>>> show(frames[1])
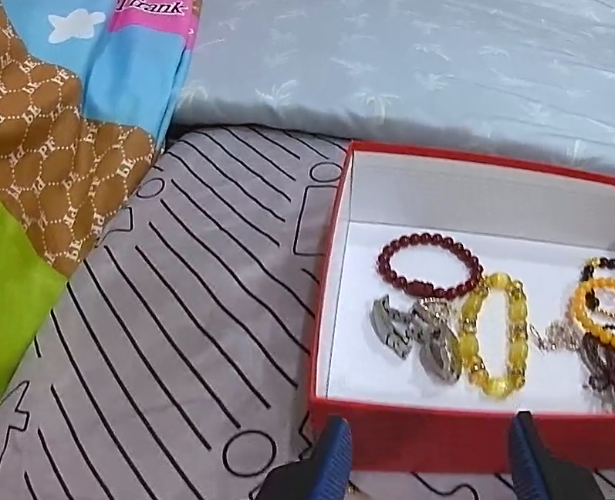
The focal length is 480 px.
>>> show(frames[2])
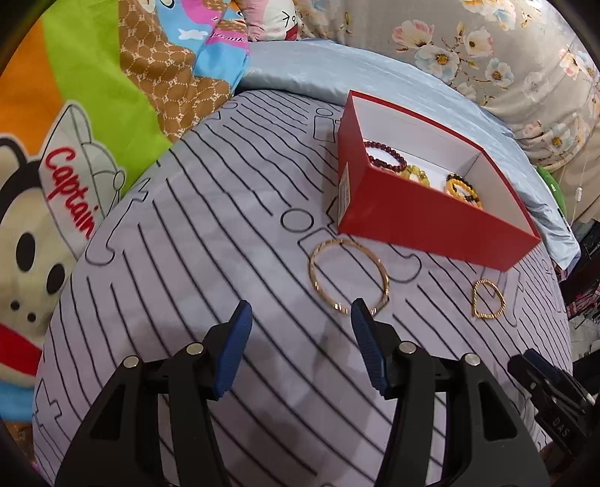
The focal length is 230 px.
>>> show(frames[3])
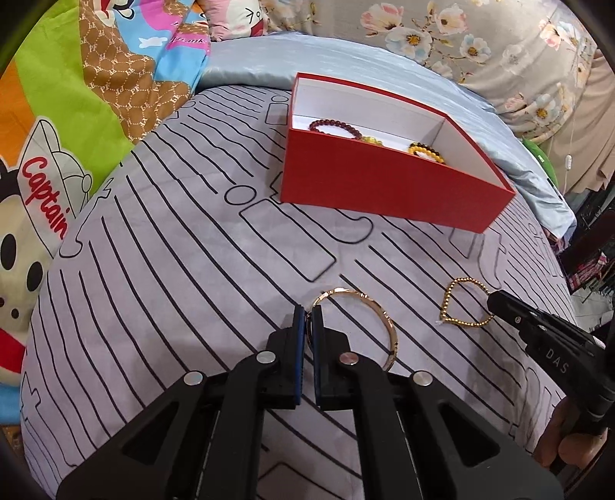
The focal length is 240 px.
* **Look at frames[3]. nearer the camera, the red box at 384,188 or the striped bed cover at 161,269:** the striped bed cover
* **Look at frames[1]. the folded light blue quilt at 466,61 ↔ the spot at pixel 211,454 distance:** 47.2 cm
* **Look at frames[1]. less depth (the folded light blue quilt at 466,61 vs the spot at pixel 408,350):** the spot at pixel 408,350
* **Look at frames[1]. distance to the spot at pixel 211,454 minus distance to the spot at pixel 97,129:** -18.9 cm
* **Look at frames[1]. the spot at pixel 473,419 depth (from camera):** 15.5 cm
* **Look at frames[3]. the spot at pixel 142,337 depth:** 10.9 cm
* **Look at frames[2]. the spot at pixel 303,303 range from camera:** 14.3 cm
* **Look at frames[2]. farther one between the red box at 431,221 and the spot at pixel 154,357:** the red box at 431,221
